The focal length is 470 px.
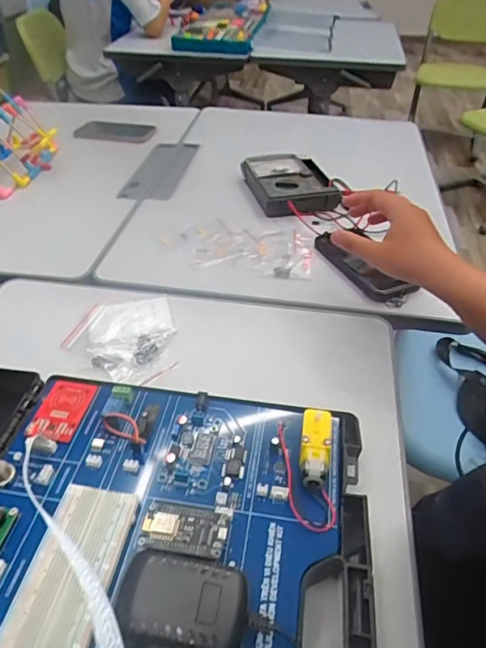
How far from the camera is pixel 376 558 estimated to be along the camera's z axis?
36.8cm

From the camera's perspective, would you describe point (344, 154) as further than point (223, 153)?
Yes

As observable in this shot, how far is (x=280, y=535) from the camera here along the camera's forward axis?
0.340 m

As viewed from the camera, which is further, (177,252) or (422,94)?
(422,94)

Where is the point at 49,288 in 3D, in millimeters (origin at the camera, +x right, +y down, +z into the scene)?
(-245, -45, 599)

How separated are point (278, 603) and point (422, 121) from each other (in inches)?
88.30

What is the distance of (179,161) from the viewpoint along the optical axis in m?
0.889

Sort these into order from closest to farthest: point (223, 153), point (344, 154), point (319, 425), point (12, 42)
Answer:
point (319, 425), point (223, 153), point (344, 154), point (12, 42)

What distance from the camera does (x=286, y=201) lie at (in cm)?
69.7

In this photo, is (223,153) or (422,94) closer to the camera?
(223,153)

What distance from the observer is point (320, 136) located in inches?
43.09

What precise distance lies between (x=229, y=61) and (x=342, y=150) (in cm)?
52.9

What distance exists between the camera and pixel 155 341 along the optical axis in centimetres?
52.6

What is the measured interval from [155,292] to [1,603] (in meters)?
0.368

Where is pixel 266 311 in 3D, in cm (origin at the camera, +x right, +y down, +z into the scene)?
(2.9, -1.5, 57.3)

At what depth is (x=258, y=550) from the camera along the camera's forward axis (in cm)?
33.3

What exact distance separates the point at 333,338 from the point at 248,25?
5.115ft

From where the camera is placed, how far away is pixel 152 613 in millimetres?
272

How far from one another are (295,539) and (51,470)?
0.195 meters

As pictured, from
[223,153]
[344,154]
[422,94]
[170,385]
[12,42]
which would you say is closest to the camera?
[170,385]

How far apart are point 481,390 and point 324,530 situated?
0.584m

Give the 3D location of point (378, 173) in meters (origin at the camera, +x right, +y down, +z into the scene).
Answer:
(0.351, -0.388, 1.225)

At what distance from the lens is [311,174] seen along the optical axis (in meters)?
0.748
